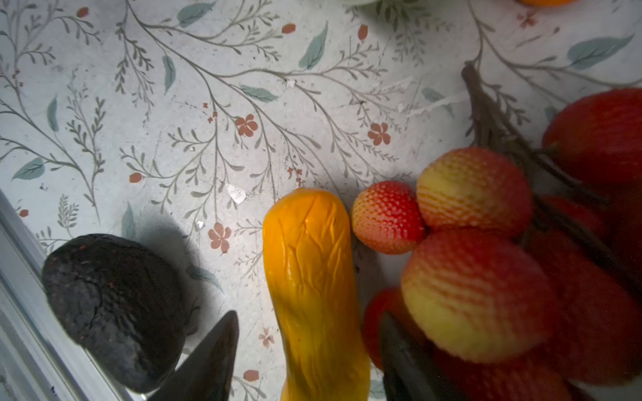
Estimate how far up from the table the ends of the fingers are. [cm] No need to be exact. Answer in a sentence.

I'd estimate 5 cm.

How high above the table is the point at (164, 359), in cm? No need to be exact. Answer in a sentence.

Its height is 3 cm.

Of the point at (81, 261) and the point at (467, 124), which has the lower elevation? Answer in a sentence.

The point at (467, 124) is lower.

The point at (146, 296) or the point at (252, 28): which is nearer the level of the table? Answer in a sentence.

The point at (252, 28) is lower.

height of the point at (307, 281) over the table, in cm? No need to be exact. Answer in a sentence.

It's 4 cm up.

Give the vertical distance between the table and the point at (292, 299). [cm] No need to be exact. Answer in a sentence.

Its height is 4 cm.

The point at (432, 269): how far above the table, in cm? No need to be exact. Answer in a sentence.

It's 7 cm up.

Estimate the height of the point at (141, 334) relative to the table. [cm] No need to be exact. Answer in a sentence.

Its height is 4 cm.

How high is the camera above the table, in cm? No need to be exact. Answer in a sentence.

The camera is at 14 cm.

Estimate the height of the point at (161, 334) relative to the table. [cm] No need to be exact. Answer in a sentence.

Its height is 3 cm.

